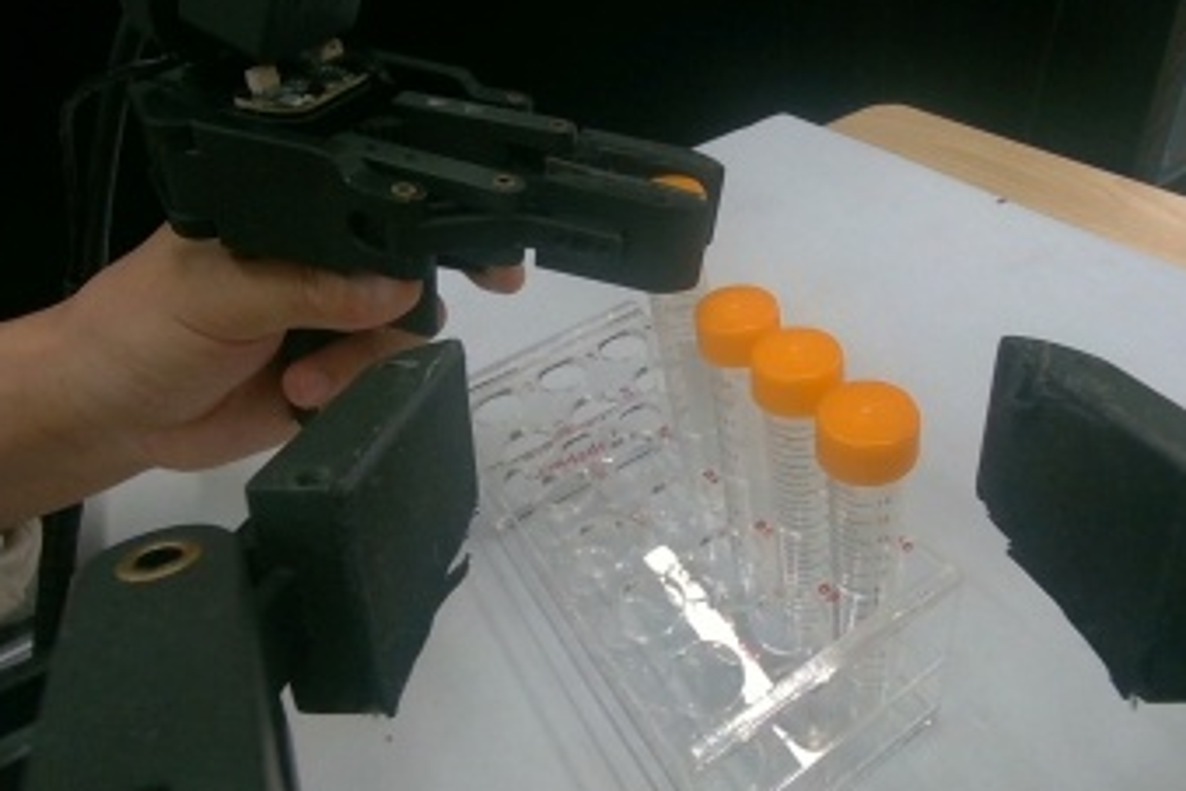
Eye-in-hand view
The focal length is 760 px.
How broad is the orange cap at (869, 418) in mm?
19 millimetres.
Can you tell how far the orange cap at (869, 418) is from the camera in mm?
151 millimetres.
